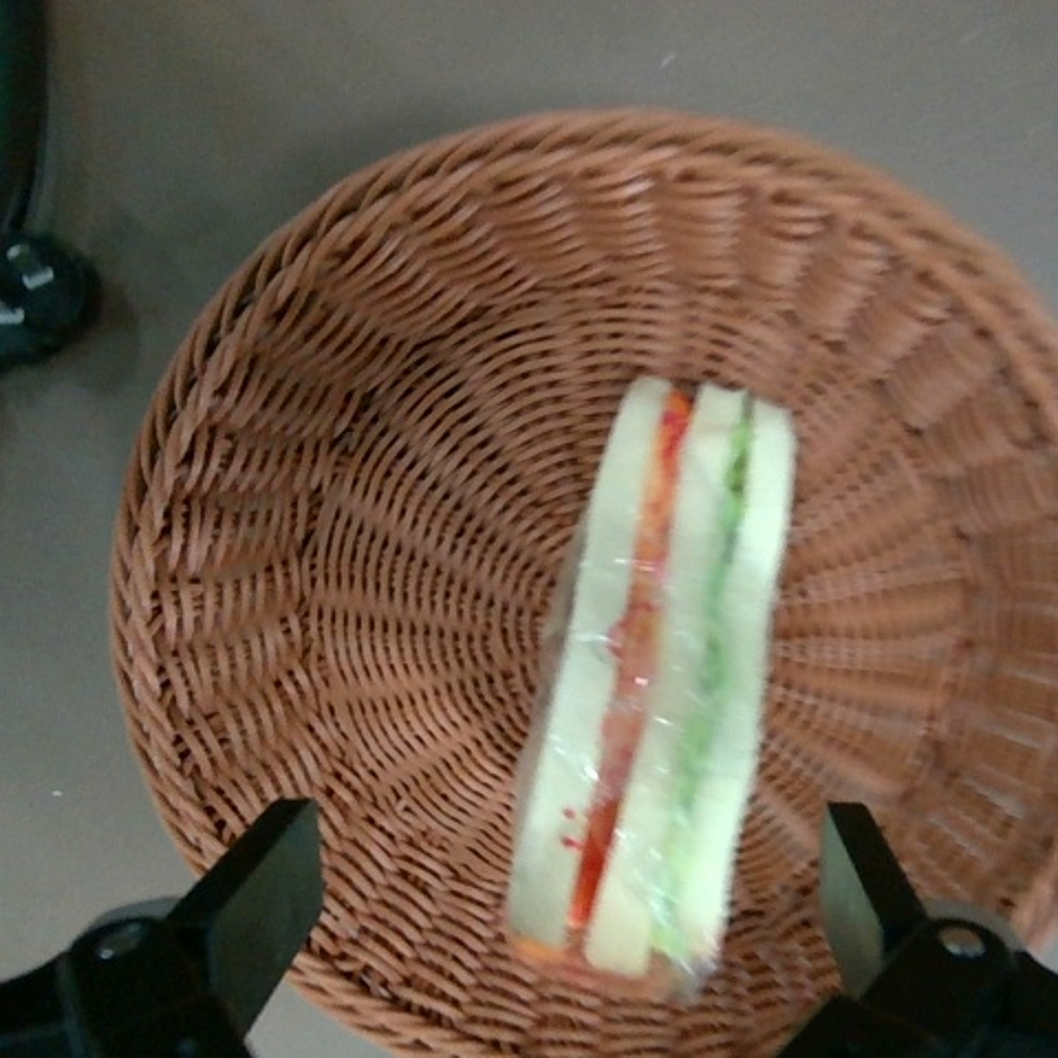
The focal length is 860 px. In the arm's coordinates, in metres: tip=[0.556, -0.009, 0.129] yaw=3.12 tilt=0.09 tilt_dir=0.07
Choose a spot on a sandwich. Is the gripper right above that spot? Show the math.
Sandwich: at (660, 708)
Spot straight below the gripper: (599, 746)
Offset right in the image ≈ 0.013 m
Offset up in the image ≈ 0.007 m
Image right, in the arm's axes = (cos(yaw), sin(yaw)) = (cos(3.12), sin(3.12)) = (-1.000, 0.022)
Image up, in the arm's axes = (-sin(yaw), cos(yaw)) = (-0.022, -1.000)
Move = offset right * image right + offset up * image up = 0.013 * (-1.000, 0.022) + 0.007 * (-0.022, -1.000) = (-0.013, -0.007) m
New position = tip + move = (0.556, -0.009) + (-0.013, -0.007) = (0.543, -0.016) m
Distance to move = sqrt((-0.013)^2 + (-0.007)^2) = 0.015 m
Lined up (within 0.02 m)? 0.015 < 0.02, so yes
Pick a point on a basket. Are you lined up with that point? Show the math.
Basket: at (325, 441)
Spot straight below the gripper: (599, 746)
Offset right in the image ≈ -0.096 m
Offset up in the image ≈ 0.064 m
Image right, in the arm's axes = (cos(yaw), sin(yaw)) = (cos(3.12), sin(3.12)) = (-1.000, 0.022)
Image up, in the arm's axes = (-sin(yaw), cos(yaw)) = (-0.022, -1.000)
Move = offset right * image right + offset up * image up = -0.096 * (-1.000, 0.022) + 0.064 * (-0.022, -1.000) = (0.095, -0.066) m
New position = tip + move = (0.556, -0.009) + (0.095, -0.066) = (0.651, -0.075) m
Distance to move = sqrt(0.095^2 + (-0.066)^2) = 0.116 m
Lined up (within 0.02 m)? 0.116 >= 0.02, so no
